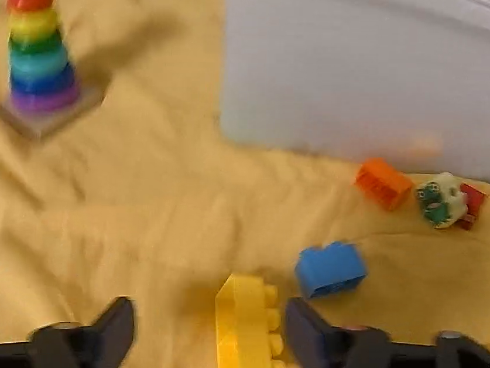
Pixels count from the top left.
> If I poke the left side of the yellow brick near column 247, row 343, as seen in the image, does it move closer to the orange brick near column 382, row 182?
Yes.
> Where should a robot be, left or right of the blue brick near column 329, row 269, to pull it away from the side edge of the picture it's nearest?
Left.
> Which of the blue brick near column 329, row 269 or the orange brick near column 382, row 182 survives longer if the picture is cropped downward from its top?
The blue brick.
